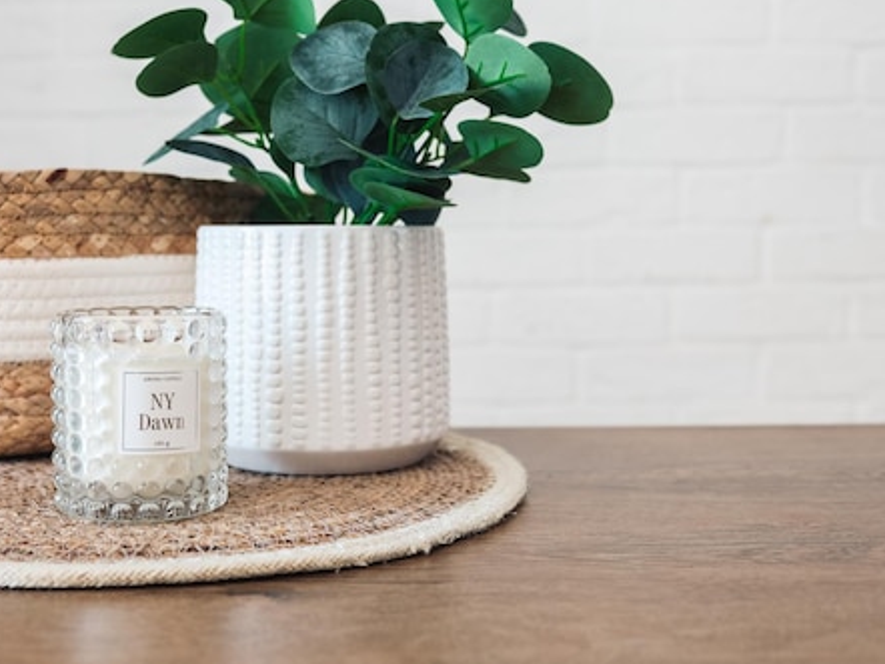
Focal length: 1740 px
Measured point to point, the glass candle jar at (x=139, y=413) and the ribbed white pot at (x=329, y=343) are 12.0 centimeters apart.
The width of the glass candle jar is 7.7 centimeters.
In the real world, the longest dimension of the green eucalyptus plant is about 23.5 centimeters.
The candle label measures 3.6 centimeters across.
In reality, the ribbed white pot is 12.0 centimeters wide.
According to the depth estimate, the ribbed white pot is 85.5 centimeters from the camera.
